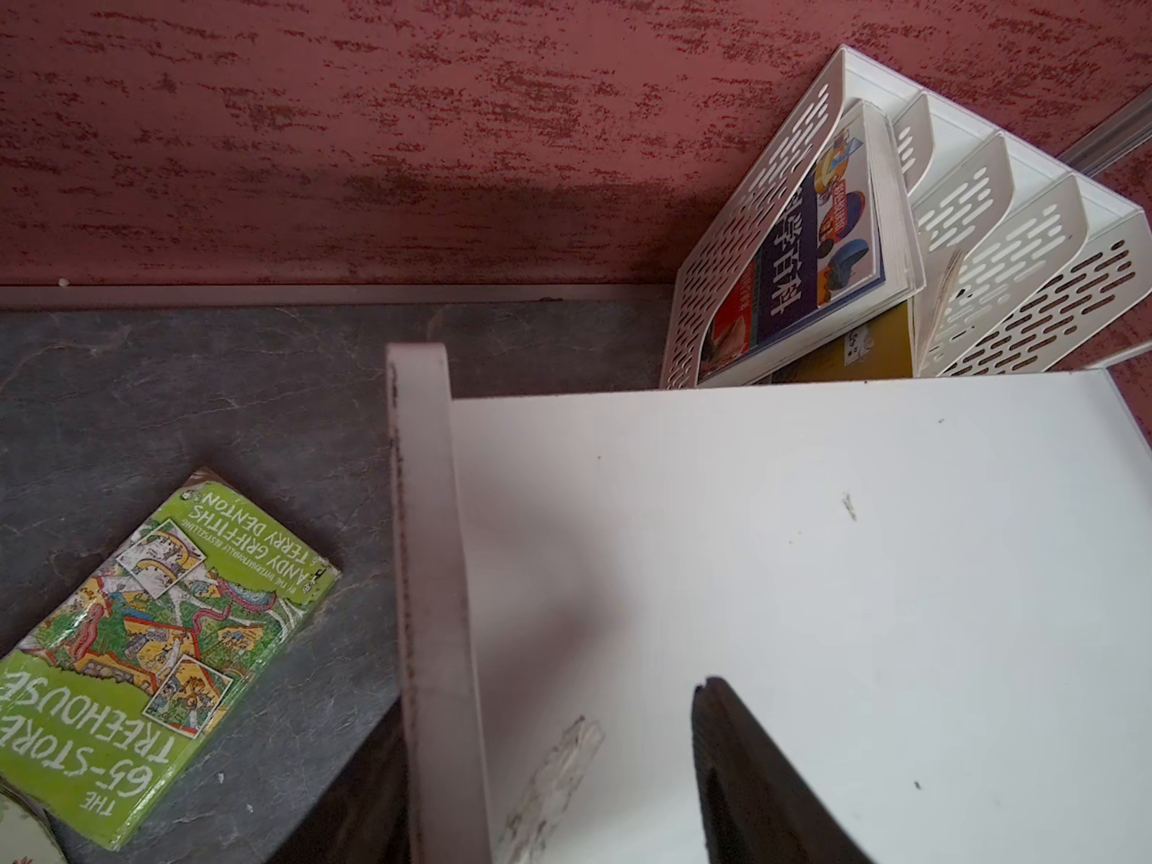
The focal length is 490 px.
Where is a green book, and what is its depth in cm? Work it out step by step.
Pixel: (89, 717)
Opposite edges: (67, 598), (220, 722)
Span in the image = √((220 - 67)² + (722 - 598)²) = 197 px
True span ≈ 12.7 cm
Distance = focal length · true span / span in the image = 490 · 12.7 / 197 = 31.6 cm
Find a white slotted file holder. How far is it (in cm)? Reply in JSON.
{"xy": [1064, 219], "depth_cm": 42.2}
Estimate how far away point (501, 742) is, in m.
0.098
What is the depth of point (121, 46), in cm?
29.4
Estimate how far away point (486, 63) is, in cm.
34.6
